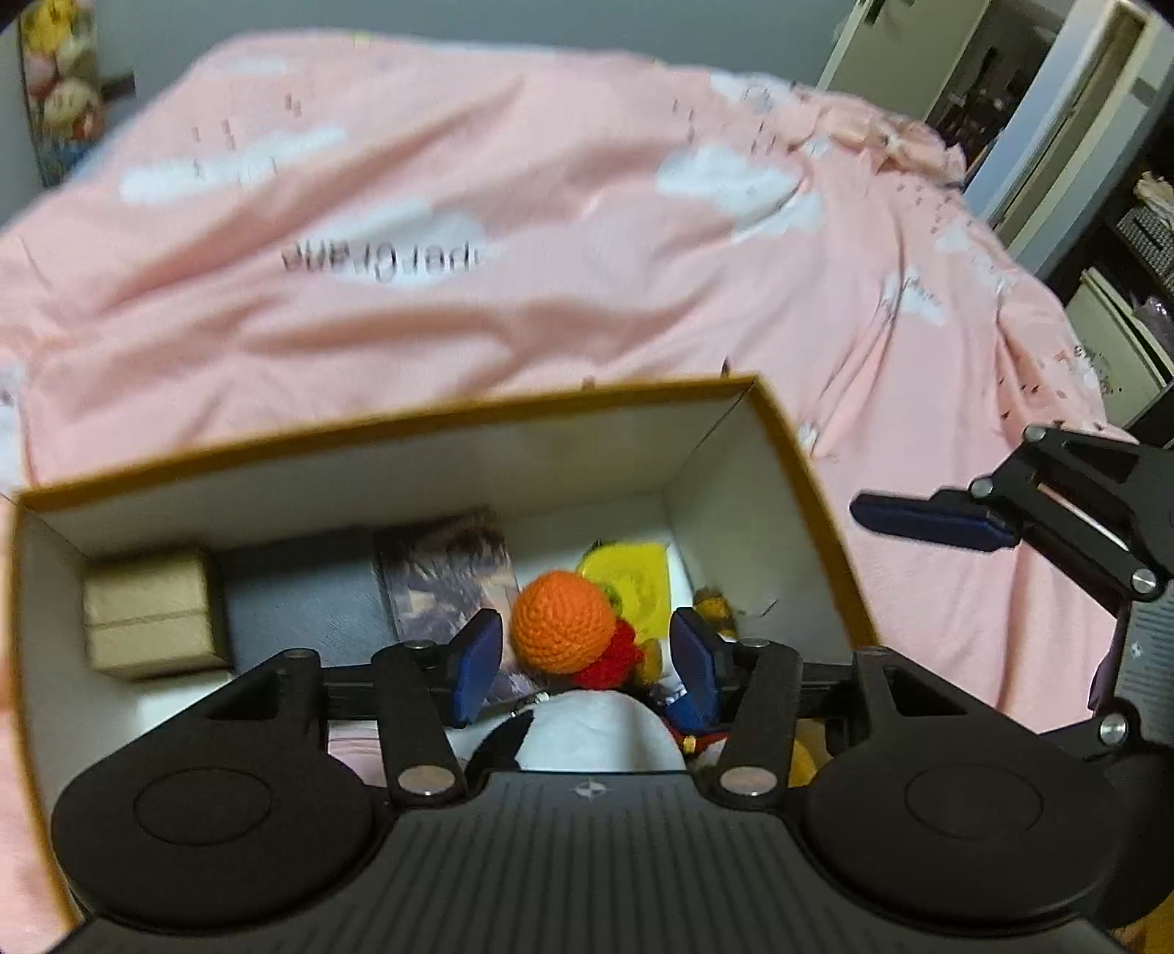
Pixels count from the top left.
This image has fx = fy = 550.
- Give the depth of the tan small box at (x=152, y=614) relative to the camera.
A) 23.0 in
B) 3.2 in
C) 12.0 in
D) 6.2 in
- D
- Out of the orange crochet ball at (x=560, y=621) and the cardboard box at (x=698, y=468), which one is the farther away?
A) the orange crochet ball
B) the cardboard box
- B
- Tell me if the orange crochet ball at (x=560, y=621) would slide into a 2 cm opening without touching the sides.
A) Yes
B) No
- B
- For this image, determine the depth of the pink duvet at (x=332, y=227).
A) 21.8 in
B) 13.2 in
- B
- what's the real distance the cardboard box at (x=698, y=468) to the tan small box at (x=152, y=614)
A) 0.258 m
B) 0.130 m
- A
